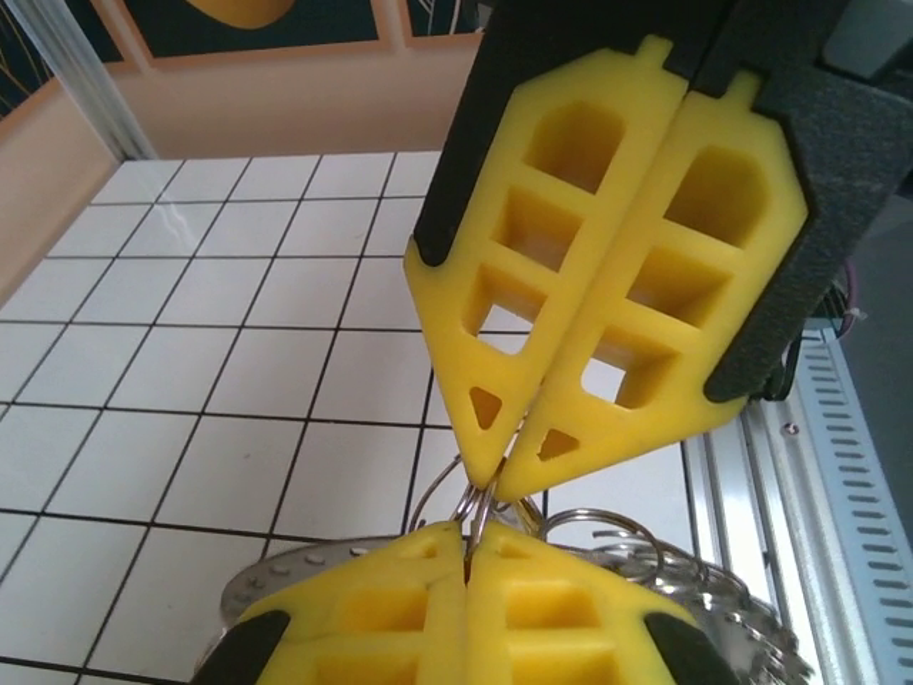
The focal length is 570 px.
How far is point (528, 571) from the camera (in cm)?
7.3
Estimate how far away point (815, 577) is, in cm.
35.3
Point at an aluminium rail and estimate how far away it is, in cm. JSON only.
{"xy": [855, 473], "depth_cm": 39.1}
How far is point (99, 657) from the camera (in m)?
0.377
